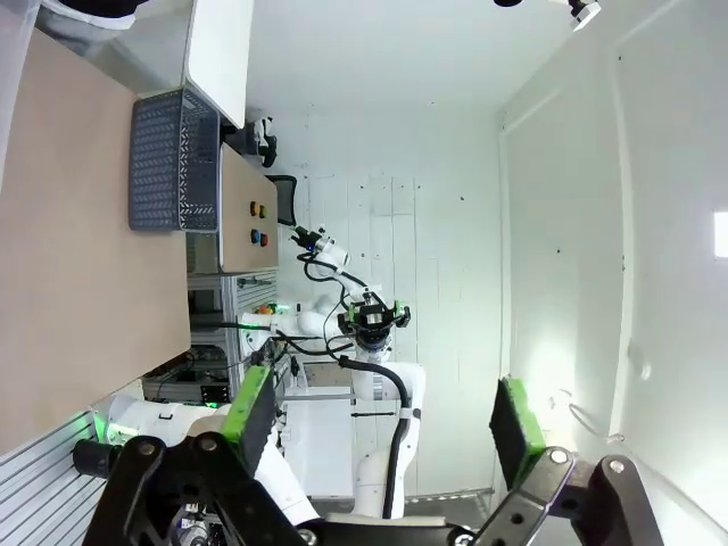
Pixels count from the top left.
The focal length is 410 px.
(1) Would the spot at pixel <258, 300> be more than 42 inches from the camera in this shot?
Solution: Yes.
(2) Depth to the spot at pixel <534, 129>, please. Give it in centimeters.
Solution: Roughly 273.0 centimeters.
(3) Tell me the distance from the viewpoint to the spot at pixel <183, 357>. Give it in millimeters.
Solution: Roughly 2313 millimeters.
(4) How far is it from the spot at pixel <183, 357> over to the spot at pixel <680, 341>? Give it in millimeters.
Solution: Roughly 2635 millimeters.
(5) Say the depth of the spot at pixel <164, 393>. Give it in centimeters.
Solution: Roughly 204.0 centimeters.
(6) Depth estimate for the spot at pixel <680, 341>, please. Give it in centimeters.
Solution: Roughly 139.7 centimeters.
